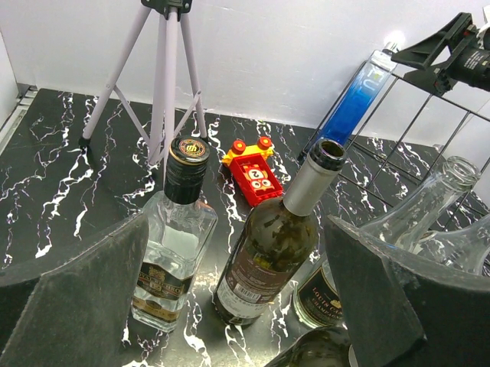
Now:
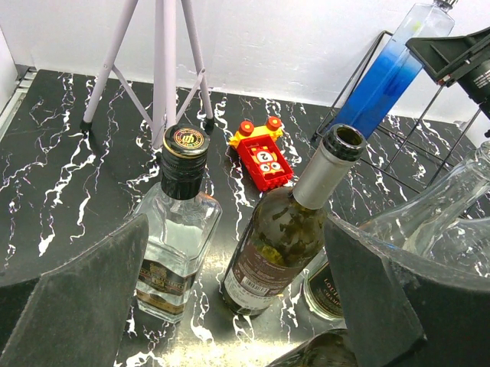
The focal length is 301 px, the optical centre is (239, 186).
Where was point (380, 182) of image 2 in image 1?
[365, 200]
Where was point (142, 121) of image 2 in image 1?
[139, 138]
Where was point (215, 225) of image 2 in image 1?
[211, 232]
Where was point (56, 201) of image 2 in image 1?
[53, 213]
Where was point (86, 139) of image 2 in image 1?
[84, 155]
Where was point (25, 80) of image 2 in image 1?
[26, 98]
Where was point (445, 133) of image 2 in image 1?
[425, 155]
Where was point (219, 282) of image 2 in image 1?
[211, 293]
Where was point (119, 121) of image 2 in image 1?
[116, 139]
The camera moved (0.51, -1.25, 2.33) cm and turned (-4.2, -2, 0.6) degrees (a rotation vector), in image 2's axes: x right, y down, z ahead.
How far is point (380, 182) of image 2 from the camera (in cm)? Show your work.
Same point in image 1: (365, 200)
Lens distortion: small
Without the rotation = (365, 200) rotated by (4.2, 2, -0.6) degrees = (377, 177)
Disparity in y = 177 - 182 = -5 px, too small to triangulate
Depth: about 63.7 cm
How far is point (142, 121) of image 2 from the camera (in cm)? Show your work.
Same point in image 1: (139, 138)
Lens distortion: small
Without the rotation = (139, 138) rotated by (4.2, 2, -0.6) degrees = (149, 117)
Disparity in x = 149 - 142 = 7 px, too small to triangulate
Depth: about 58.9 cm
